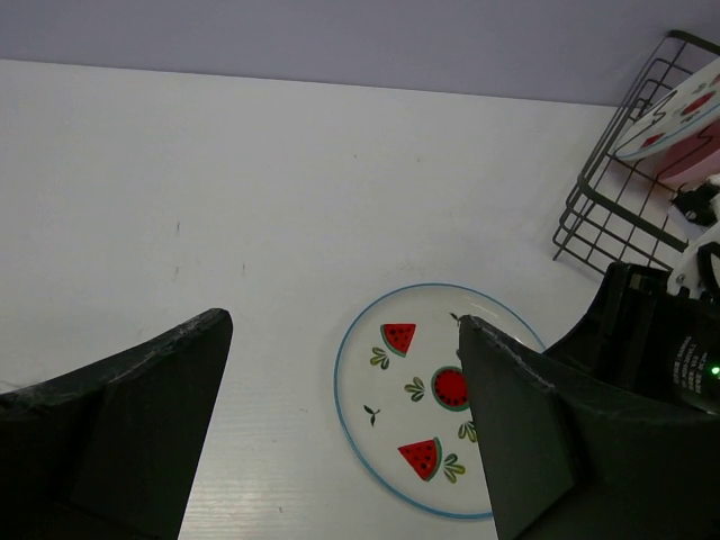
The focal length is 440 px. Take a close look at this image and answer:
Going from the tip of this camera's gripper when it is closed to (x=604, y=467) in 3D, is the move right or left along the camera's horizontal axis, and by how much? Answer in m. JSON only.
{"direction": "right", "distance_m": 0.040}

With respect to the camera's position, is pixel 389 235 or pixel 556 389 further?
pixel 389 235

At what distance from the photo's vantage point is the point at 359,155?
54.5 cm

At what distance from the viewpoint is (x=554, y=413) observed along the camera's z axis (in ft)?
0.25

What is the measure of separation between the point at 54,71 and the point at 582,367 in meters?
0.69

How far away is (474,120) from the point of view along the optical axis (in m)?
0.61

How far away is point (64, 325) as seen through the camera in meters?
0.38

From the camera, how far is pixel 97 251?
428 mm

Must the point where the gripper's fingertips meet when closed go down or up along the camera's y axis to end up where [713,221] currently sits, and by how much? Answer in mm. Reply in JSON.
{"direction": "up", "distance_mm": 49}

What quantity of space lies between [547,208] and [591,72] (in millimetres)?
253

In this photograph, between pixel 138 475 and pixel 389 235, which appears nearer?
pixel 138 475

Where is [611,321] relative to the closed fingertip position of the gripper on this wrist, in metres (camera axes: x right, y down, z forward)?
(0.170, 0.014, 0.136)

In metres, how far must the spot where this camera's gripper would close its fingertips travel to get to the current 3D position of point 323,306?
0.28

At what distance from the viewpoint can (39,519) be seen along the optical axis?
0.221 ft

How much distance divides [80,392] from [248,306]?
0.34m

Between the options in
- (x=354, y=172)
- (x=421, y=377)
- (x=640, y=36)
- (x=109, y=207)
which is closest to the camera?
(x=421, y=377)

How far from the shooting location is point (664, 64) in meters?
0.62

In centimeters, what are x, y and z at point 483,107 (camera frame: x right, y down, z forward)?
(17.6, -23.9, 63.0)

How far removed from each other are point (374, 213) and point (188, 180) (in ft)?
0.69

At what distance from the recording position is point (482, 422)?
12.0 cm

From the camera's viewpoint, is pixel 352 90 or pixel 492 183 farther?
pixel 352 90

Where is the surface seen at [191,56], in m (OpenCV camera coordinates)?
(-0.222, -0.287, 0.579)

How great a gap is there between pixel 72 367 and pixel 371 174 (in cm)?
36.1

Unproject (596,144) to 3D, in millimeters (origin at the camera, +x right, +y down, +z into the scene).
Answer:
(333, -182, 616)

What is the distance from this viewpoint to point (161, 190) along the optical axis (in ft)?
1.57

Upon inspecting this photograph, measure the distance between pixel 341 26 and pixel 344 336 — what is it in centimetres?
40.2

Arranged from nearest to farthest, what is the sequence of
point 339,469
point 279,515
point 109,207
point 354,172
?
point 279,515 < point 339,469 < point 109,207 < point 354,172
